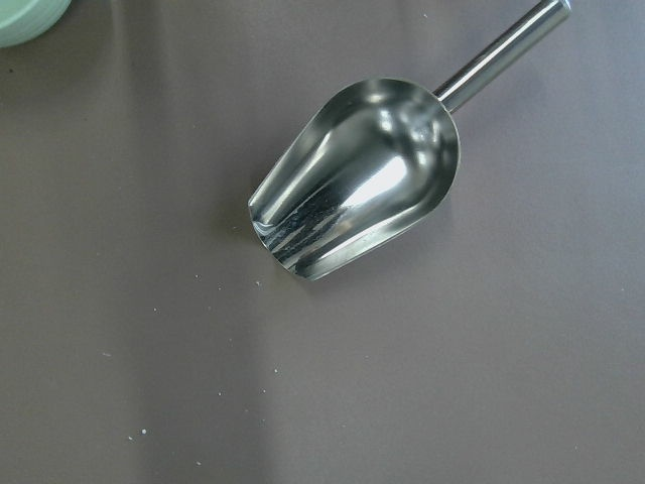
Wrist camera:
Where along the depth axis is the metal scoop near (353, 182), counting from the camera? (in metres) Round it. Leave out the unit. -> 0.31
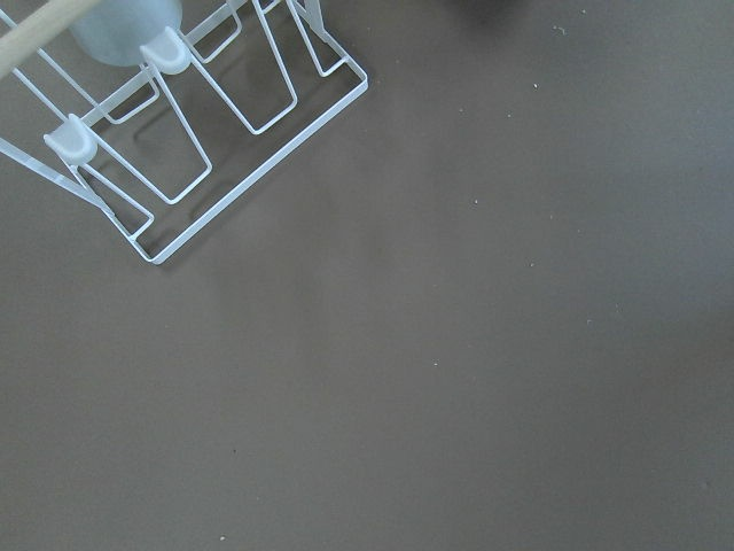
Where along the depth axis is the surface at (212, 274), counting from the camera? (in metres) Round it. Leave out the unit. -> 0.42
